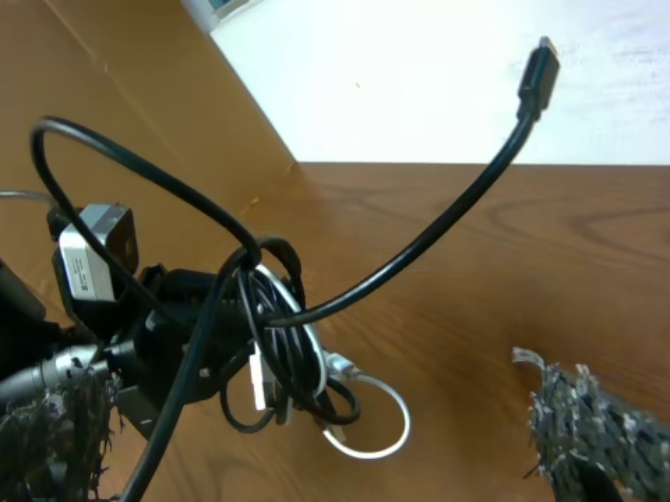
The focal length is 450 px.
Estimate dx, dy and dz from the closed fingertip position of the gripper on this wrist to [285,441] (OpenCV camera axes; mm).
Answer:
(-52, 186, 426)

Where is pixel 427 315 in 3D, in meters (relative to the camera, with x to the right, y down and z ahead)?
(0.110, 0.077, 0.548)

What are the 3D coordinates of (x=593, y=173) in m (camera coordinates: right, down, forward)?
(0.320, -0.096, 0.575)

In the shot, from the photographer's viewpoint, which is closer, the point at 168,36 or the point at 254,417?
the point at 254,417

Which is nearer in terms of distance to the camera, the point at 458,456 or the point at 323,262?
the point at 458,456

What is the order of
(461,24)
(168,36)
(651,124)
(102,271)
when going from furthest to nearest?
(168,36), (461,24), (651,124), (102,271)

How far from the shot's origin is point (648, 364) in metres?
0.388

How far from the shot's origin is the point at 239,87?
3.284 feet

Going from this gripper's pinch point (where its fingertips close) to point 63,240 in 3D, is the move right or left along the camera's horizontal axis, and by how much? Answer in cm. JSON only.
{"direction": "left", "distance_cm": 12.8}

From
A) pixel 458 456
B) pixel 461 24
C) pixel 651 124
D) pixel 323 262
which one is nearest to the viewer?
pixel 458 456

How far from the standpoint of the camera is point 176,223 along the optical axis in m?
0.966

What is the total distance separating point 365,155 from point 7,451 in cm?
87.7

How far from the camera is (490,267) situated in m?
0.553

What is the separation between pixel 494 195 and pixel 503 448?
35.6 cm

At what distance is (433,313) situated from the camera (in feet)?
1.795

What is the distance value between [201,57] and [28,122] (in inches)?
14.23

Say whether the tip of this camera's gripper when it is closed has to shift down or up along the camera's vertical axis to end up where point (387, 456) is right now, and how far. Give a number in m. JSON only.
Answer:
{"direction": "down", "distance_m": 0.167}

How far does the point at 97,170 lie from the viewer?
0.854 metres

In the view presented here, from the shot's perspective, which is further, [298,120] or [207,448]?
[298,120]

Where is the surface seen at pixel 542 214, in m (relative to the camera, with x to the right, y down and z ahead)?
(0.255, -0.046, 0.571)

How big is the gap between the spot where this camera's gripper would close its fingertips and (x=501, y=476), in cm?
35.6

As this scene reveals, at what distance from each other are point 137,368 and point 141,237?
75.9 cm

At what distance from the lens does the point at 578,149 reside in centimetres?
58.4

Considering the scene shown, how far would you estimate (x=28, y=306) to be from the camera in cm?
26.6

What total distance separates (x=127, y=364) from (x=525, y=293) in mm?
414

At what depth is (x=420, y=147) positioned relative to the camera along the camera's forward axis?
0.780 m

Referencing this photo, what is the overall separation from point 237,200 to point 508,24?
0.687 metres
